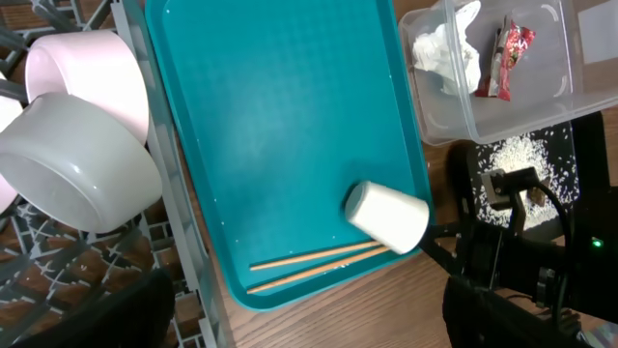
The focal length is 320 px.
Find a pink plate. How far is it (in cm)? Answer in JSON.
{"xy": [92, 68], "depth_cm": 23.1}
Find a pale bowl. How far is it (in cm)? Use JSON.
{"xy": [77, 160], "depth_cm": 20.8}
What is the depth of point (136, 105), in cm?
25.0
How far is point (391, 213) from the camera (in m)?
0.38
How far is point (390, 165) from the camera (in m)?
0.45
